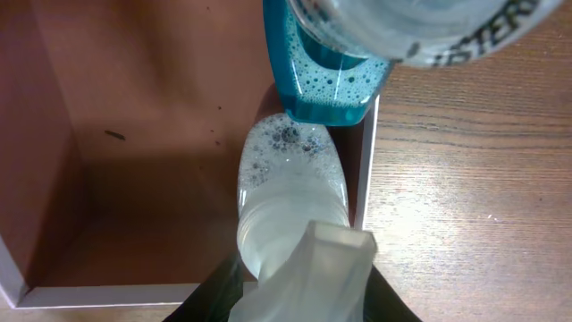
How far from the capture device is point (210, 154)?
224 mm

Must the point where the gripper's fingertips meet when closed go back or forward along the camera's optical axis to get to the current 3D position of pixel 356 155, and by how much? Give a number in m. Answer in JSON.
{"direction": "forward", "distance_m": 0.043}

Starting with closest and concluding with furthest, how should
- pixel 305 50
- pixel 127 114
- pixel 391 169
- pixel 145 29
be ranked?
pixel 305 50 < pixel 145 29 < pixel 127 114 < pixel 391 169

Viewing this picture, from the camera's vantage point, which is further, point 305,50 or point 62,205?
point 62,205

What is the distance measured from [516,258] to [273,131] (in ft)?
0.966

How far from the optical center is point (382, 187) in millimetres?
242

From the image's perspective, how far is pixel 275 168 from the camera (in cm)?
13.1

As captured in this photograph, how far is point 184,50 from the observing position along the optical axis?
0.193 m

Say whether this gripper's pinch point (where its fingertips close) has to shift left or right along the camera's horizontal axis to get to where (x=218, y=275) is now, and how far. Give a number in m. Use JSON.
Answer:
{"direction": "left", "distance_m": 0.017}

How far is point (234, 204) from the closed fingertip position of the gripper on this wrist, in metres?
0.151

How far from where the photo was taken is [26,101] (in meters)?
0.173

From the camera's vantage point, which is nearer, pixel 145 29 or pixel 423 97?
pixel 145 29

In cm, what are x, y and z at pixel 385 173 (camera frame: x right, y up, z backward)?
(8.3, -1.1, -23.6)

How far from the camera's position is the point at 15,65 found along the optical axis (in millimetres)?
166

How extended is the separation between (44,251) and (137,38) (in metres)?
0.148

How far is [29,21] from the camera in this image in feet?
0.577

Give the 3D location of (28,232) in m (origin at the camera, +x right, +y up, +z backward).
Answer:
(-0.151, -0.043, -0.170)

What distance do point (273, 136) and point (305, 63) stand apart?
6.7 cm

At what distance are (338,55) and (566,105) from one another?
0.824ft

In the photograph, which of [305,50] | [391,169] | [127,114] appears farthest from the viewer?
[391,169]

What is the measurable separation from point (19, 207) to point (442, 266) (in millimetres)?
338

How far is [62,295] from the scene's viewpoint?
0.167 meters

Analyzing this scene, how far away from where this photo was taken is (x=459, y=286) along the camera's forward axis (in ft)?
0.965

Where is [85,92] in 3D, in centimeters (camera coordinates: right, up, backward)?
(-13.9, 4.7, -20.1)

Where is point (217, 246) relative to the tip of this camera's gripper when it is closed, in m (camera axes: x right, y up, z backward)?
(-0.047, -0.027, -0.114)

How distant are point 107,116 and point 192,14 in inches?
3.78

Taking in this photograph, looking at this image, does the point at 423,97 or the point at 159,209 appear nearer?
the point at 423,97
